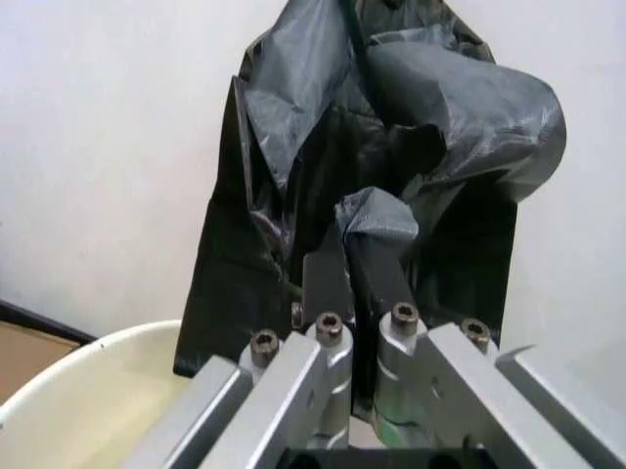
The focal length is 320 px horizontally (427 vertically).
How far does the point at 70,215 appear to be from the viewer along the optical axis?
0.60m

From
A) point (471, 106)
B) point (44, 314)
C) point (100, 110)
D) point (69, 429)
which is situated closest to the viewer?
point (471, 106)

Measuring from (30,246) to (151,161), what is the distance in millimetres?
346

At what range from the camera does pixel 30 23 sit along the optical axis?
53.9cm

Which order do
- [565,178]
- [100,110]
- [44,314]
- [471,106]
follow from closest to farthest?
1. [471,106]
2. [565,178]
3. [100,110]
4. [44,314]

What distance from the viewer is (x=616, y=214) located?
382mm

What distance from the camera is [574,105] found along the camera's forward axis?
14.61 inches

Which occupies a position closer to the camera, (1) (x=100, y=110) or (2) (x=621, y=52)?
(2) (x=621, y=52)

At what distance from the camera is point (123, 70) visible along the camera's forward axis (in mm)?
513

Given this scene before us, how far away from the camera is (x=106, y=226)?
58.8cm

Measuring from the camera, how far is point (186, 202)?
1.750 feet

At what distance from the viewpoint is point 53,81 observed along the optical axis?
1.811ft

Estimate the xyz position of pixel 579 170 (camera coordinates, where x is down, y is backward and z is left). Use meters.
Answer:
(-0.061, -0.383, -0.332)

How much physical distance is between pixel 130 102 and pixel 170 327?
1.086 ft

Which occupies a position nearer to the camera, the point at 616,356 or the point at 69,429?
the point at 69,429

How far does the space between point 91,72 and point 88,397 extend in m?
0.42

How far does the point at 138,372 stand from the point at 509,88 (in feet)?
1.23

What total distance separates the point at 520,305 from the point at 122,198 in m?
0.65

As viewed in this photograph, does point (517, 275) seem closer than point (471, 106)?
No

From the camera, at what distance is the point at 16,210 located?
63.9 cm

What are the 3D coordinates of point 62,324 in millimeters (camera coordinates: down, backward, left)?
(142, -677, 529)

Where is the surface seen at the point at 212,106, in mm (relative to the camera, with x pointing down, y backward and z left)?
(-150, -486, 147)

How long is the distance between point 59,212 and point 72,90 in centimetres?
18.5
